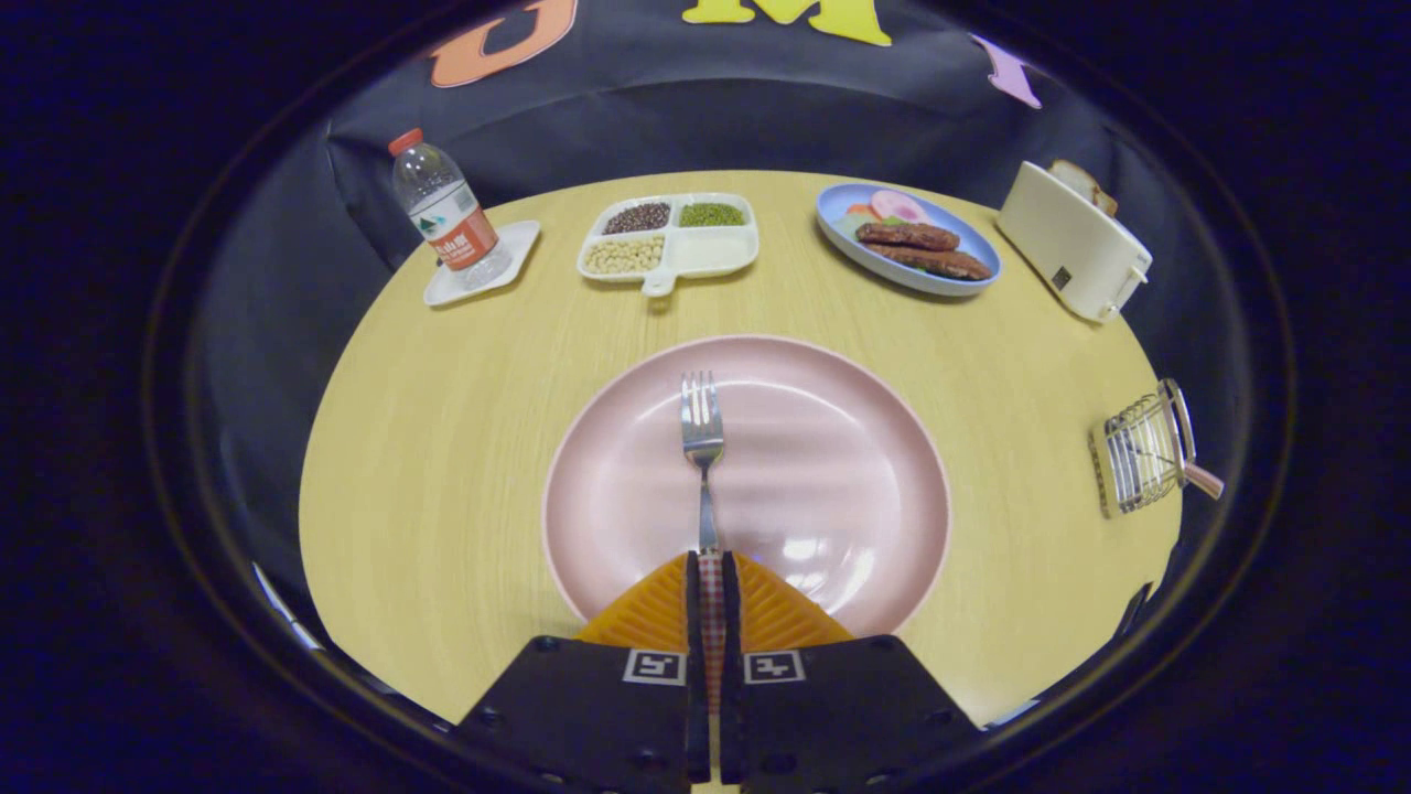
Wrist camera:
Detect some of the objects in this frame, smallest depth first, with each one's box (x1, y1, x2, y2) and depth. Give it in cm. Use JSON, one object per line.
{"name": "pink plate", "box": [542, 335, 950, 635], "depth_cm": 18.7}
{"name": "grilled sausage", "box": [864, 244, 992, 280], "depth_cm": 24.2}
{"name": "grilled sausage", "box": [857, 223, 959, 251], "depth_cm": 25.1}
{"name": "white divided tray", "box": [577, 193, 760, 297], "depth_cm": 28.1}
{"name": "blue plate", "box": [817, 183, 1002, 297], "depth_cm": 32.1}

